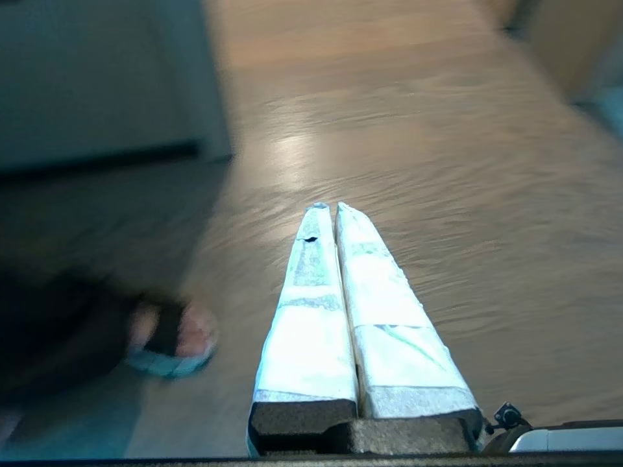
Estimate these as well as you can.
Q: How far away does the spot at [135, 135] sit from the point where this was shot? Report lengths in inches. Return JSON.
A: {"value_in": 32.6}
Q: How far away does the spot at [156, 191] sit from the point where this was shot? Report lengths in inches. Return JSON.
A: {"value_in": 34.5}
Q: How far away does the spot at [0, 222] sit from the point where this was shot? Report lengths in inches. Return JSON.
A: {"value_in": 32.5}
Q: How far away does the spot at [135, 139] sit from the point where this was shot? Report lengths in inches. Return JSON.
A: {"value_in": 33.0}
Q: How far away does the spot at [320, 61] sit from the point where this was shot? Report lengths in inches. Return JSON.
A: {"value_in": 43.1}
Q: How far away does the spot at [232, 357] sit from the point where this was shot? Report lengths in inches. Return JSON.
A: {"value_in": 28.1}
